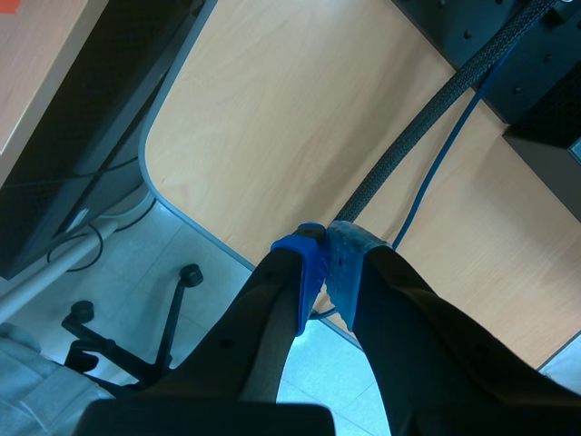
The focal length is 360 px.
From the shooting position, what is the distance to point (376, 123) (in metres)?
0.286

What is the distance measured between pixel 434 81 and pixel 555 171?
0.372ft

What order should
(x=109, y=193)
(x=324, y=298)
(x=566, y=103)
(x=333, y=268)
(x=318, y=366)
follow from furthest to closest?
(x=318, y=366)
(x=109, y=193)
(x=324, y=298)
(x=566, y=103)
(x=333, y=268)

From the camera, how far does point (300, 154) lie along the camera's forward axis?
0.294 meters

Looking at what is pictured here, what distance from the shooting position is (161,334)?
115.0 cm

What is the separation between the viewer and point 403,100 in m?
0.280

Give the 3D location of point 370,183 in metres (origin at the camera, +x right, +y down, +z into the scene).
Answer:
(0.059, -0.032, 0.273)

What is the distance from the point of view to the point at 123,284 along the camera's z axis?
42.59 inches

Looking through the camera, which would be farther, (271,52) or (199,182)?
(199,182)

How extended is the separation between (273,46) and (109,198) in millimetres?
583

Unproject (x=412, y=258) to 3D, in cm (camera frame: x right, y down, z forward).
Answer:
(10.9, 3.0, 32.5)

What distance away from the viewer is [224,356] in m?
0.064

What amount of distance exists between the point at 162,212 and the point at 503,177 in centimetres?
89.4

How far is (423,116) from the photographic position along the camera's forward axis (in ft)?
0.839

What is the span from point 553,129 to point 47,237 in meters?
0.639

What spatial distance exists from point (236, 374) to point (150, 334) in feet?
4.018

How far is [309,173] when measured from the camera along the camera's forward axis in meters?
0.299

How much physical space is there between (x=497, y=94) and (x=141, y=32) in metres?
0.375

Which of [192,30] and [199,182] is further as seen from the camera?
[199,182]

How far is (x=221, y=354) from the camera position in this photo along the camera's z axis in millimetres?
65

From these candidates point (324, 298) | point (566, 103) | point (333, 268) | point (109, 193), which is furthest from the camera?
point (109, 193)

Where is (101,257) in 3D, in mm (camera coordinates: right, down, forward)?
(-567, 95, 1047)
